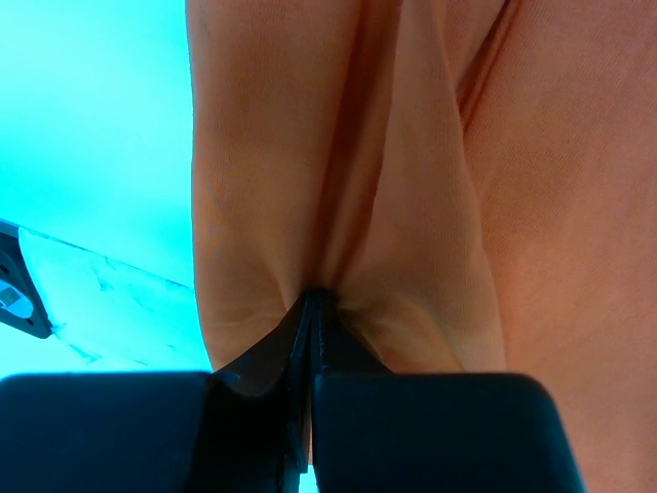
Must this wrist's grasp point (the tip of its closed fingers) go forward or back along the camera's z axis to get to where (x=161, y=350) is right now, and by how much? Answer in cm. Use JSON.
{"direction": "forward", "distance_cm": 5.8}

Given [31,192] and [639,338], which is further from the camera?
[31,192]

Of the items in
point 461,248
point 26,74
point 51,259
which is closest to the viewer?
point 461,248

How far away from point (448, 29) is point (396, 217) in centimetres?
4.7

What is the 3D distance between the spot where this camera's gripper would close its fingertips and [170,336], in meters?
0.089

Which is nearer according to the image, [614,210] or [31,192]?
[614,210]

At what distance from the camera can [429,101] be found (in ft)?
0.307

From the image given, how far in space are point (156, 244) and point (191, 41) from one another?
0.082 metres

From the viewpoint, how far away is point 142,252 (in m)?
0.165

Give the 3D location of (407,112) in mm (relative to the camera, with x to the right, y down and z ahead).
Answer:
(18, -33, 98)

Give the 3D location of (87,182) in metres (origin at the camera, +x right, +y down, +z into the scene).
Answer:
(-0.092, -0.025, 0.152)

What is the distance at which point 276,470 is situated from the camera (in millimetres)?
64

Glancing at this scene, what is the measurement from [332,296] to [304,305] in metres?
0.011

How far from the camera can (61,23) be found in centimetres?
11.6

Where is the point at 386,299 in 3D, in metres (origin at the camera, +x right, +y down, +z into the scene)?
(0.017, 0.016, 0.127)

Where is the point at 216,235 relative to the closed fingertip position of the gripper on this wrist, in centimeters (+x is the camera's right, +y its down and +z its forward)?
(-3.3, -2.4, -1.5)

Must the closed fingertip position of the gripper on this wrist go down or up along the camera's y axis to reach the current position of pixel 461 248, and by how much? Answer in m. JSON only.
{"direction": "up", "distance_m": 0.020}

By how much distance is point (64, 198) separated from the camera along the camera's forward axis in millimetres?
161

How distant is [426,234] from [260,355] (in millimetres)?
54

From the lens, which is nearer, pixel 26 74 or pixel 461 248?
pixel 461 248

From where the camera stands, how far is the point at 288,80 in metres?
0.103

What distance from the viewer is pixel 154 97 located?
12.0 cm

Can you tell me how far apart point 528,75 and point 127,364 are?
0.774ft

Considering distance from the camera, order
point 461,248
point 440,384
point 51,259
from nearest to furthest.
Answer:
point 440,384 → point 461,248 → point 51,259

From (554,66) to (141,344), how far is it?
8.34 inches

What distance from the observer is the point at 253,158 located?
0.117m

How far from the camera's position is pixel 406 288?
0.121 m
